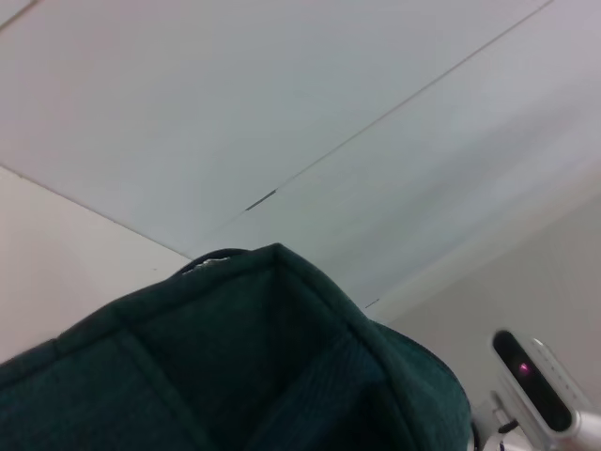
Depth estimate for the surface at [396, 248], please. [centimetres] Answer in a sentence.
Answer: Seen from the camera, the surface at [396, 248] lies at a depth of 109.8 cm.
Depth estimate for the surface at [208, 210], please. [centimetres] Answer in a sentence.
Answer: Seen from the camera, the surface at [208, 210] lies at a depth of 66.0 cm.
Depth estimate for the surface at [499, 19], please. [centimetres] Answer in a sentence.
Answer: Seen from the camera, the surface at [499, 19] lies at a depth of 61.7 cm.
Depth estimate for the surface at [38, 88], please. [centimetres] Answer in a sentence.
Answer: Seen from the camera, the surface at [38, 88] lies at a depth of 41.4 cm.
Depth estimate for the surface at [444, 159], please. [centimetres] Answer in a sentence.
Answer: Seen from the camera, the surface at [444, 159] lies at a depth of 85.2 cm.
Depth estimate for the surface at [553, 159], please. [centimetres] Answer in a sentence.
Answer: Seen from the camera, the surface at [553, 159] lies at a depth of 109.6 cm.
please estimate depth for the surface at [517, 64]
[centimetres] Answer in a sentence.
Answer: In camera coordinates, the surface at [517, 64] has a depth of 71.9 cm.
